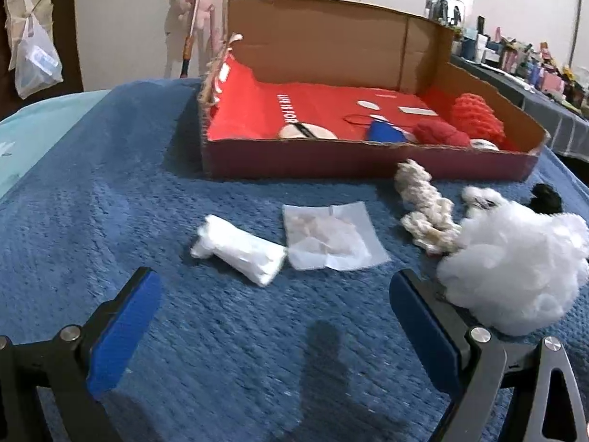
Would the horizontal pixel coordinate of the centre be smaller than that of the white stuffing ball at pixel column 520, row 271? Yes
Suppose the robot spins its wrist half a turn around the camera's viewing axis. Would the white stuffing ball at pixel column 520, row 271 then appear left or right of the flat white tissue packet at pixel column 329, row 238? Left
